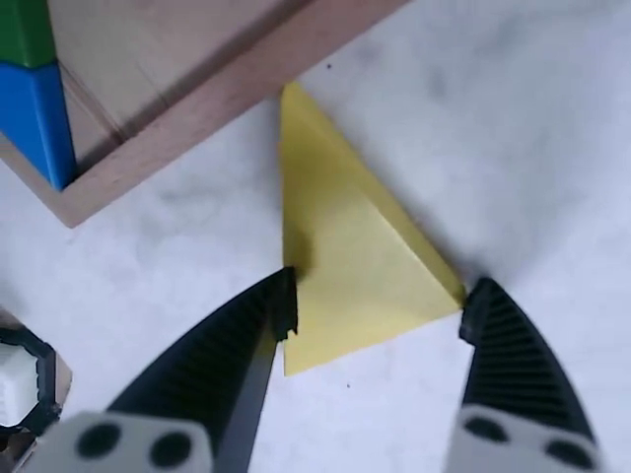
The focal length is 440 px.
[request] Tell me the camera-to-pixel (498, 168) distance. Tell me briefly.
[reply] About 10.8 cm from the camera.
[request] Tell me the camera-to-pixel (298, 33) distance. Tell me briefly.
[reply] About 10.2 cm from the camera.
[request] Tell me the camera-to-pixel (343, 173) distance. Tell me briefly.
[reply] About 11.8 cm from the camera.
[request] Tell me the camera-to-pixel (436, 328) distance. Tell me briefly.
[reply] About 14.0 cm from the camera.
